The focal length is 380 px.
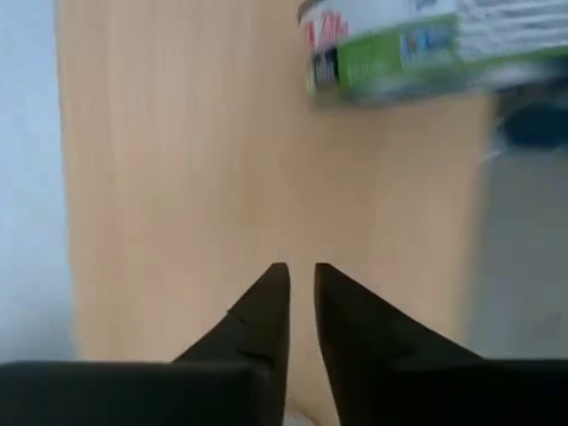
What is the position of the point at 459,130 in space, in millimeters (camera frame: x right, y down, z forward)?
(81, -38, 182)

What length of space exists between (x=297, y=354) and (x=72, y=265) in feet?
0.40

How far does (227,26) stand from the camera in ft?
0.54

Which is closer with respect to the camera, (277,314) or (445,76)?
(277,314)

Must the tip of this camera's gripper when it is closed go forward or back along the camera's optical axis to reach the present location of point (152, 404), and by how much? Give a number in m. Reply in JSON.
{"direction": "back", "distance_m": 0.074}

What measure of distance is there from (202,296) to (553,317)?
422 millimetres

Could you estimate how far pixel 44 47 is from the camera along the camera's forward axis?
0.29 meters

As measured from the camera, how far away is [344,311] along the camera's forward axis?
0.250 feet

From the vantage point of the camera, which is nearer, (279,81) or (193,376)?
(193,376)

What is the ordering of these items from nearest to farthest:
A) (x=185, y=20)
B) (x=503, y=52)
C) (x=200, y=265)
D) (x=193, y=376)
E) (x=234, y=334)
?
(x=193, y=376) < (x=234, y=334) < (x=503, y=52) < (x=185, y=20) < (x=200, y=265)

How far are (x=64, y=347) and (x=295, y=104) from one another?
12.72 inches

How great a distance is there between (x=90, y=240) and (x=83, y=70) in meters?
0.08

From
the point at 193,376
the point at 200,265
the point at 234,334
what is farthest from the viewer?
the point at 200,265

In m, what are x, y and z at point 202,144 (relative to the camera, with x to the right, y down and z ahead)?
(-0.037, -0.031, 0.174)

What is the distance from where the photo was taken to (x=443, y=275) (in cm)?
19.6

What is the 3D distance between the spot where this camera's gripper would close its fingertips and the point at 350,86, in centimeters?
7.4

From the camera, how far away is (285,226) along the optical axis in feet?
0.61

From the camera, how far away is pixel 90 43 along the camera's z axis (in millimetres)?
162

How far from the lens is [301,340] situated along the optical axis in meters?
0.20

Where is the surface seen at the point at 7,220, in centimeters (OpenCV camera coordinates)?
(-24.1, 0.7, 31.7)

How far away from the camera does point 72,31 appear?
16.0 cm

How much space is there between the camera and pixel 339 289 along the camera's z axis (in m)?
0.09

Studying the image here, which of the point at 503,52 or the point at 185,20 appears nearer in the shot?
the point at 503,52

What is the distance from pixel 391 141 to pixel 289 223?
60mm

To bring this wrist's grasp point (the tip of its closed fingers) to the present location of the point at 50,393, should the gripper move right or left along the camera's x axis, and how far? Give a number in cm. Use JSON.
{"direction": "left", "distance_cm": 2.5}

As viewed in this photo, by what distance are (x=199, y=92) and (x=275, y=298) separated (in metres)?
0.12

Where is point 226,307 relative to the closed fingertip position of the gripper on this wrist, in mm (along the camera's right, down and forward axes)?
(-32, 27, 81)
